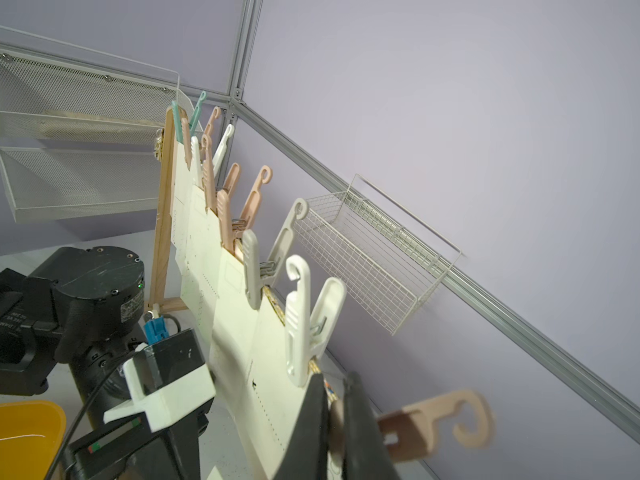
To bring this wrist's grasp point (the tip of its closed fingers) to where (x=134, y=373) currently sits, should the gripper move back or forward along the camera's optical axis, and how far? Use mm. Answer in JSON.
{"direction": "forward", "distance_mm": 89}

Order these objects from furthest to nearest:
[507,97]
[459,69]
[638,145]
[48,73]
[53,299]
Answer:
[48,73] → [459,69] → [507,97] → [638,145] → [53,299]

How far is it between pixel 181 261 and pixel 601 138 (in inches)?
23.50

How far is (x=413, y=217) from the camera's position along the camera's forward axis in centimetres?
53.9

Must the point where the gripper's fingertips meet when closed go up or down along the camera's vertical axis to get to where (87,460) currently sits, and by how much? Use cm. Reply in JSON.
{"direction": "down", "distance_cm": 8.8}

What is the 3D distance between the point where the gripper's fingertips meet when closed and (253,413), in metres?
0.15

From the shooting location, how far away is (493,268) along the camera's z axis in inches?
18.27

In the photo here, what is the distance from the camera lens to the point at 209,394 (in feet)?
0.59

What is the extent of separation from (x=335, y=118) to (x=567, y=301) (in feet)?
1.78

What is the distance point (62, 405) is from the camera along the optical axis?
0.48 metres

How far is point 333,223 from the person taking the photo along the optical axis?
660mm

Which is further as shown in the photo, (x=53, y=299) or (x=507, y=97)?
(x=507, y=97)

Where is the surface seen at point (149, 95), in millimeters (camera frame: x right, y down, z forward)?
(-407, -325, 660)

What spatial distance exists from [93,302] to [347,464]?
242mm

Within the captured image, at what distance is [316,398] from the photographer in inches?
3.19

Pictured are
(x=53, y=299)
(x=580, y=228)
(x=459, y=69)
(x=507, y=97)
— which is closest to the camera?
(x=53, y=299)

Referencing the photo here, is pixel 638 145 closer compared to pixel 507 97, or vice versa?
pixel 638 145

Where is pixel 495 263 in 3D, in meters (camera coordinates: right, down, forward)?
(0.308, 0.038, 0.460)

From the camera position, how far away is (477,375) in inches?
20.44

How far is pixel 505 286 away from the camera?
45.7cm

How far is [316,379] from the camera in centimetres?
9.2

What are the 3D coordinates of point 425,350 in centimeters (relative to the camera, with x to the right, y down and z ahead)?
(23.1, 22.5, 58.3)

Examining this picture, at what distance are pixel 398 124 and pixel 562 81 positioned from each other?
248mm

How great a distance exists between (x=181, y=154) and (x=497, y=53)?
495mm

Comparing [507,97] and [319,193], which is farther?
[319,193]

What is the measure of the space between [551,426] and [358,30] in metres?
0.78

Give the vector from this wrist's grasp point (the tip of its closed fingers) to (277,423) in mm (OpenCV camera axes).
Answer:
(-33, 66, 89)
